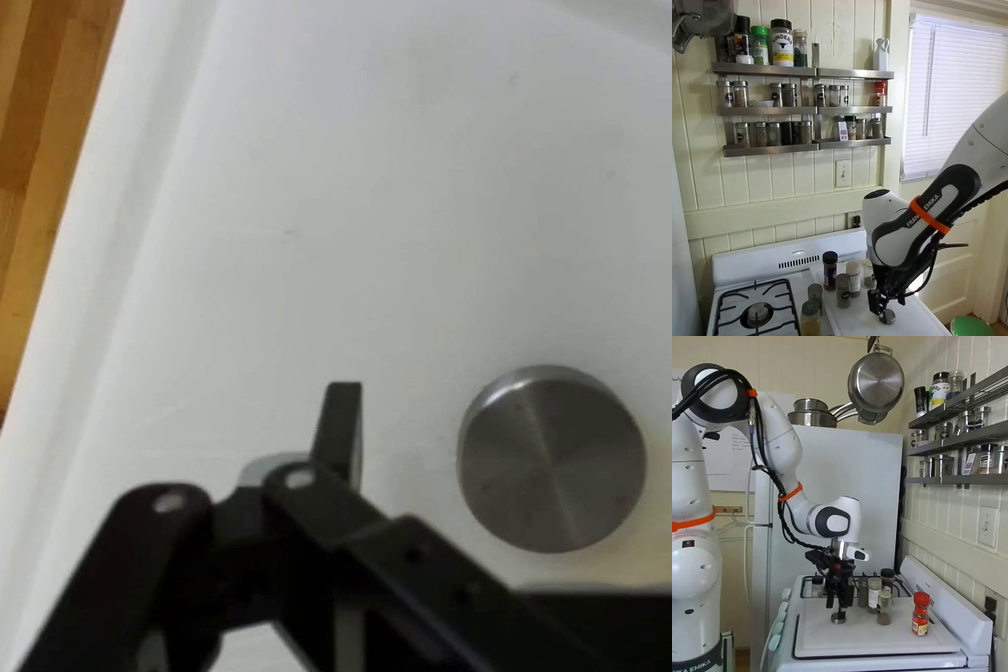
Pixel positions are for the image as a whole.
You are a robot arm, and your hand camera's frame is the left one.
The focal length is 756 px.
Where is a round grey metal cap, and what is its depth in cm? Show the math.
Position in the image: (552, 462)
Edge pixels: (456, 459), (646, 459)
Size in pixels = 646 - 456 = 190 px
Real size ≈ 4.4 cm
Distance = focal length · real size / size in pixels = 756 · 4.4 / 190 = 17.5 cm
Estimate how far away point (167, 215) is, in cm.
18.7
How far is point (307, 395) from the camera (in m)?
0.194
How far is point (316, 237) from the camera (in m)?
0.186
